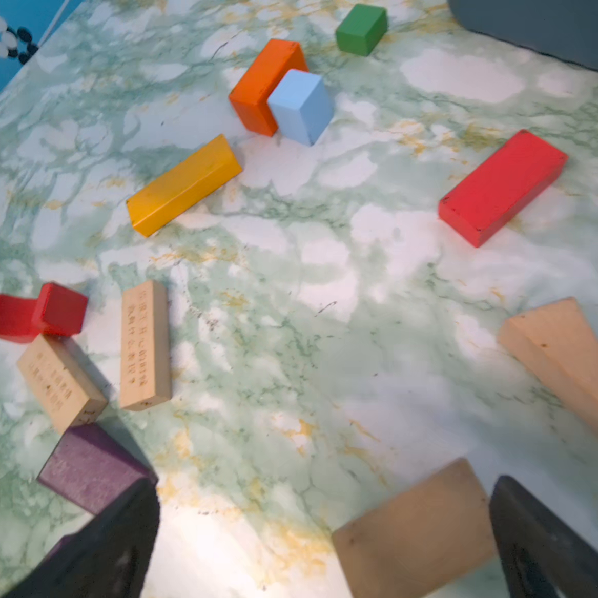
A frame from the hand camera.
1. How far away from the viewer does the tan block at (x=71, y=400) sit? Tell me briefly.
Its depth is about 21.3 centimetres.
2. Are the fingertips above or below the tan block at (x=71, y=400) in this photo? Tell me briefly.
In the photo, the fingertips are below the tan block at (x=71, y=400).
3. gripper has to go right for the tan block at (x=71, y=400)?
nope
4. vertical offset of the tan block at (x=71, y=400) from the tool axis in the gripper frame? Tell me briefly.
Go 5.9 centimetres down.
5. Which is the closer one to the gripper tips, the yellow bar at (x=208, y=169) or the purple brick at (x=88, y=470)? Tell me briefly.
The purple brick, it's closer.
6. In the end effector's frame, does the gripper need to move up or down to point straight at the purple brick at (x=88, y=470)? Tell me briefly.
Shift down.
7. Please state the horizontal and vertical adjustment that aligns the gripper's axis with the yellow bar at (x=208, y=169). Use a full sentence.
The gripper should go 8.0 centimetres to the left and 5.6 centimetres up.
